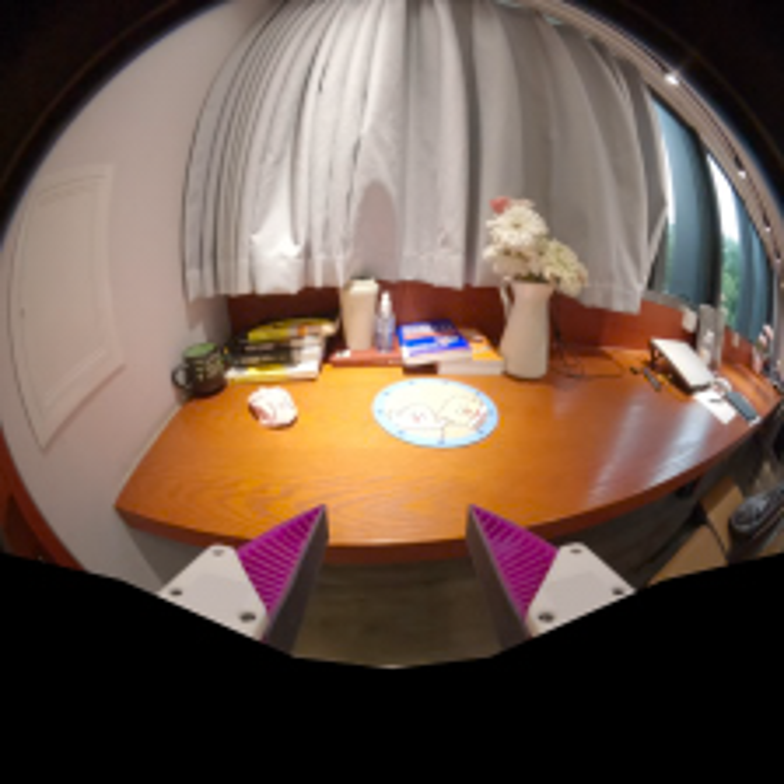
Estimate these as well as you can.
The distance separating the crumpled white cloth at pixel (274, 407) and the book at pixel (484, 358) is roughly 441 mm.
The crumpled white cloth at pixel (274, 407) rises 39 mm from the table.
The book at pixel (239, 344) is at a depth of 644 mm.
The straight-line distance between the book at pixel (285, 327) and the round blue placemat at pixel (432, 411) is 387 mm.
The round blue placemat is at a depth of 533 mm.
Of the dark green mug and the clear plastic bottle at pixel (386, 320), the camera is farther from the clear plastic bottle.
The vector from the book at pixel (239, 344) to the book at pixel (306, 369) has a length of 186 mm.
